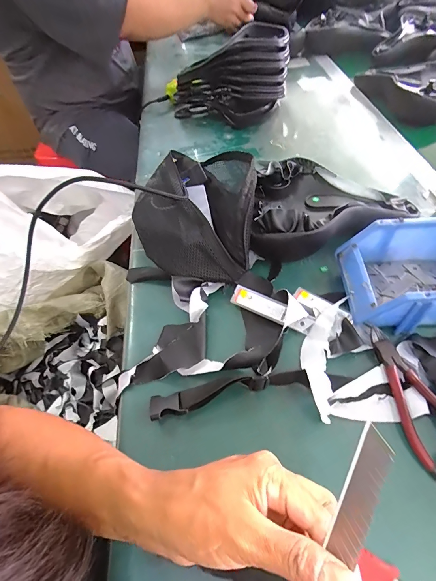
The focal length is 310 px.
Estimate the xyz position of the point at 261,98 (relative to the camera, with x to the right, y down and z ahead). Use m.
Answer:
(0.100, -0.444, 0.728)

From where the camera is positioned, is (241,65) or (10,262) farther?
(10,262)

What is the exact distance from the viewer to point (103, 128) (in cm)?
100.5

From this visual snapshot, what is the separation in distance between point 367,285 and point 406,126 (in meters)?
0.545

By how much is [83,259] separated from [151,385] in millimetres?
581

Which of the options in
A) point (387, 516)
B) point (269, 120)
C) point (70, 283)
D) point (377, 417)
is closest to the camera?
point (387, 516)

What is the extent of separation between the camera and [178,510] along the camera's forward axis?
17.9 cm

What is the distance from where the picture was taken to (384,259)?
433 mm

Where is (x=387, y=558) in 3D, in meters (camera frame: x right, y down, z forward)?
(0.142, 0.224, 0.263)

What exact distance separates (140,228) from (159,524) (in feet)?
1.269

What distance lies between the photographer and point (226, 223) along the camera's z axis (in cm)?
51.4

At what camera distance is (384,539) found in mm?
273

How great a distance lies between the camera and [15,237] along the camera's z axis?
3.395ft

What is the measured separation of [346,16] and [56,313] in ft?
4.339

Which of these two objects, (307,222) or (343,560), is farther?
(307,222)

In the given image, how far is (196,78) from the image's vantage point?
2.386ft

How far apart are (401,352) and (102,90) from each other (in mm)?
1108

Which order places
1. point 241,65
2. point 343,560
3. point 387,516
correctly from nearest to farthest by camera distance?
point 343,560, point 387,516, point 241,65

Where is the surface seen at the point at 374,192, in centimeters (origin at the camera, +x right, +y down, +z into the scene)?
(23.3, -14.5, 46.7)

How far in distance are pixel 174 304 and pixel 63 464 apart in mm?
231

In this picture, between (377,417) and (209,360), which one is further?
(209,360)

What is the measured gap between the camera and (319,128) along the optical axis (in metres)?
0.662

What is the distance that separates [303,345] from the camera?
37.9 cm
